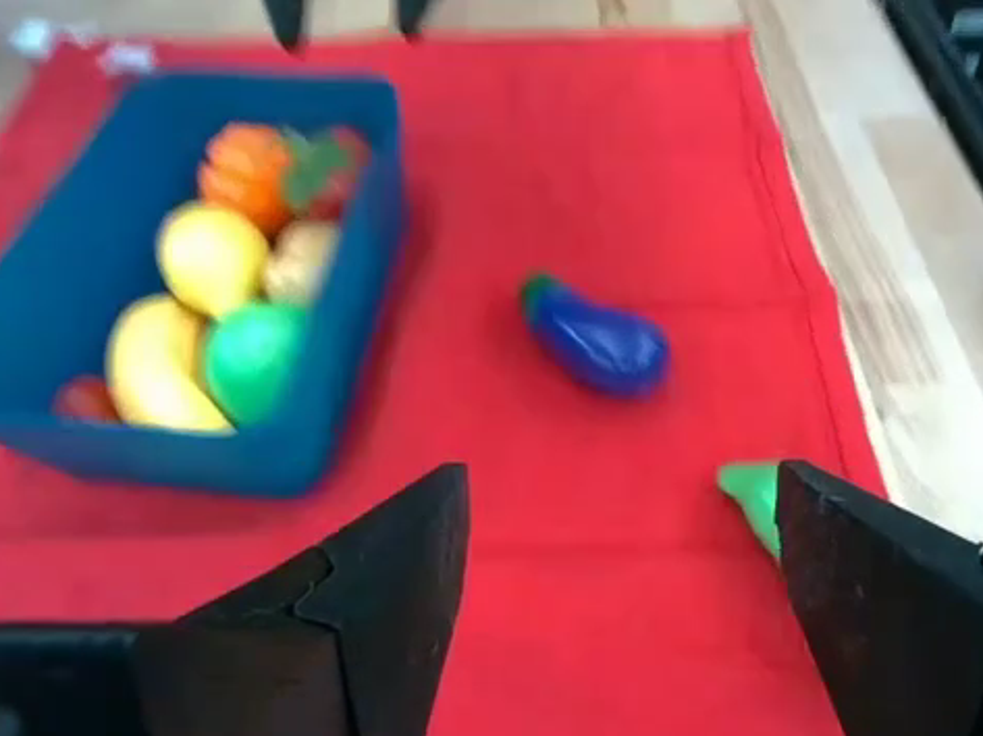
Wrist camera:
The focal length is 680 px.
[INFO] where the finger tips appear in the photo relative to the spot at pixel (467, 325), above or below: below
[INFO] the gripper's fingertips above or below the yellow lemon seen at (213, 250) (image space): below
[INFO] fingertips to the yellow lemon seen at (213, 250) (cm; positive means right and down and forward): (-14, -1, 17)
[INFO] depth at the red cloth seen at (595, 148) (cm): 37
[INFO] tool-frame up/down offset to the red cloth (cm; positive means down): -5
